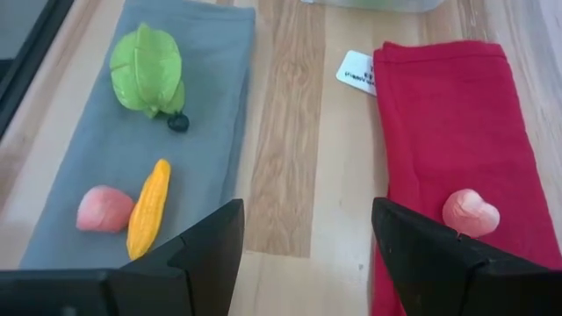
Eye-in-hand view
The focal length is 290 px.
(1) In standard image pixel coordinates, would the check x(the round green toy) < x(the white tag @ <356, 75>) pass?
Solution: Yes.
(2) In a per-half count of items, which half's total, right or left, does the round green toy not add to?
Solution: Right.
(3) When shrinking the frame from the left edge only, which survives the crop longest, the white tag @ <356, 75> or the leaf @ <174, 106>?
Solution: The white tag.
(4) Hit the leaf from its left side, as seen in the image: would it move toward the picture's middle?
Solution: Yes.
